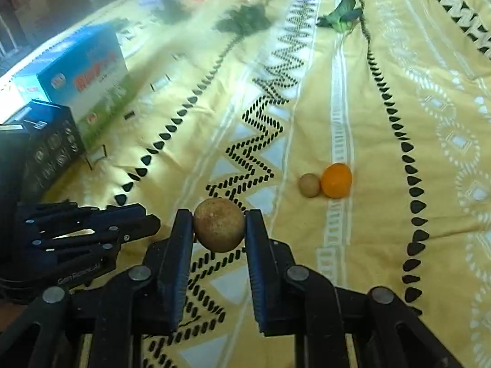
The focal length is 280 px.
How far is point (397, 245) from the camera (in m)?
0.208
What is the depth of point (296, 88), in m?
0.427
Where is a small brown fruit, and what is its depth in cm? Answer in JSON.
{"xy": [310, 185], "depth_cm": 28.0}
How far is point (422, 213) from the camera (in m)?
0.215
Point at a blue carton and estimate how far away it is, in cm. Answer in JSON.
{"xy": [81, 76], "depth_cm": 37.3}
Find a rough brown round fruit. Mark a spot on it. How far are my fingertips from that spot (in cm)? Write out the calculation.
Where the fingertips would meet: at (217, 230), depth ≈ 12.9 cm
Rough brown round fruit: at (219, 225), depth ≈ 10.3 cm
Forward = object depth − fingertip depth = 10.3 − 12.9 = -2.6 cm
Right of the fingertips ≈ 0.1 cm
Down from the fingertips ≈ -0.9 cm
Distance = √(forward² + right² + down²) = √((-2.6)² + 0.1² + (-0.9)²) = 2.8 cm
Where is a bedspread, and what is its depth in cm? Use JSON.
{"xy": [449, 182], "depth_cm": 23.1}
